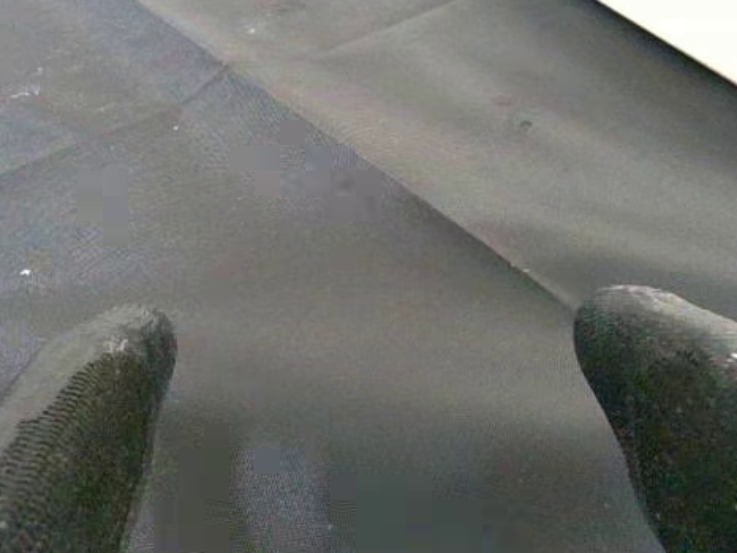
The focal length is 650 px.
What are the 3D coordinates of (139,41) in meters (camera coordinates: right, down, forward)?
(-0.079, -0.081, 0.214)

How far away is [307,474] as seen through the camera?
0.12m

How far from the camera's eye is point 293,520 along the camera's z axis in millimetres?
117

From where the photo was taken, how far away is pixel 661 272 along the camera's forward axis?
16.2cm

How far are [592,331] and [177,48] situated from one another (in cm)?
17.5

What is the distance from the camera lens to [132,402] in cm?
8.0

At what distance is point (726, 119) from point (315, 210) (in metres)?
0.14

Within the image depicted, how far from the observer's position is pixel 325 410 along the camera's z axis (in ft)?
0.43

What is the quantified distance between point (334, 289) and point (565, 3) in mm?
169

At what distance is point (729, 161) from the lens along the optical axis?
19.3 centimetres

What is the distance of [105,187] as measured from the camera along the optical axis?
0.17 m

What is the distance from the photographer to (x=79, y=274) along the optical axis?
0.488 feet

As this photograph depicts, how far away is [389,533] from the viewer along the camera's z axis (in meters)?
0.12

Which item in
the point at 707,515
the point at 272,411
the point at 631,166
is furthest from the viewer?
the point at 631,166

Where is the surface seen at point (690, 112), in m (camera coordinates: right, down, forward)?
(0.102, -0.052, 0.207)

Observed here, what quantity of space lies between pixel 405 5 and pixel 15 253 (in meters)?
0.17

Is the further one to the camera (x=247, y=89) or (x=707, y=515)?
(x=247, y=89)

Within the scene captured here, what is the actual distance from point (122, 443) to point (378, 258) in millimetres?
93

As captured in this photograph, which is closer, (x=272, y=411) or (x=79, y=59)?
(x=272, y=411)

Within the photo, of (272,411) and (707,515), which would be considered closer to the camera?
(707,515)

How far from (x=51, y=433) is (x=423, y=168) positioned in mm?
134

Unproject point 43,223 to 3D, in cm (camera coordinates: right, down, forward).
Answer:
(-8.2, -1.3, 15.8)

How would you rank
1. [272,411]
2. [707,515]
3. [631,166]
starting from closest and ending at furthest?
[707,515] < [272,411] < [631,166]
